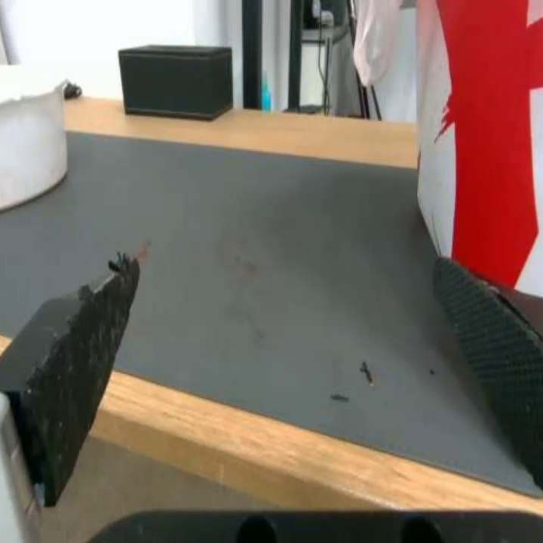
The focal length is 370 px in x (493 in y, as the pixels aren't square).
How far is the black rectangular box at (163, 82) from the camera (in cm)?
76.0
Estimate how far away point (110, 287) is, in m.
0.105
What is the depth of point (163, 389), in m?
0.232
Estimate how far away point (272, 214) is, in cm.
40.9
